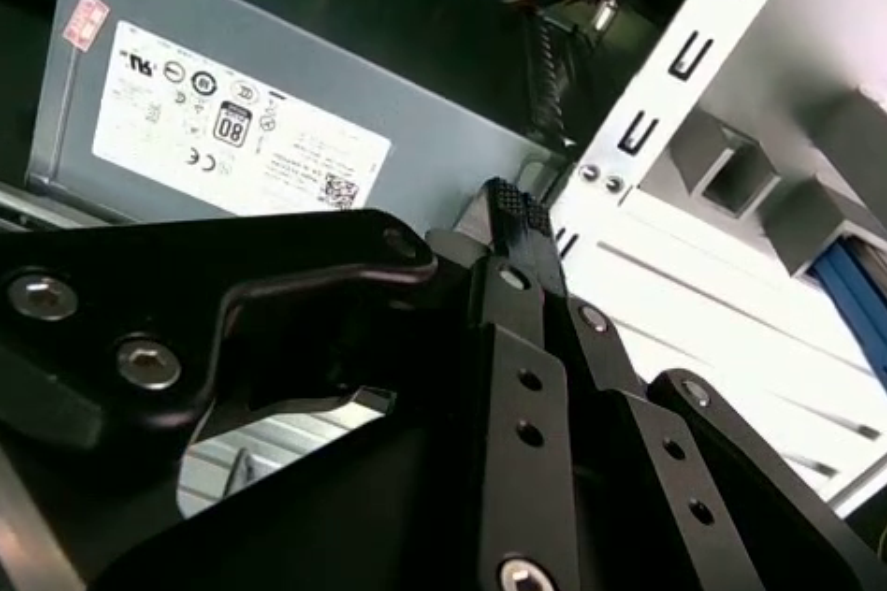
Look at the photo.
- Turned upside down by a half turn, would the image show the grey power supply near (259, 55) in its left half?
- No
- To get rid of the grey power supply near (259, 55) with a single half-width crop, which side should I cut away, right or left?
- Left
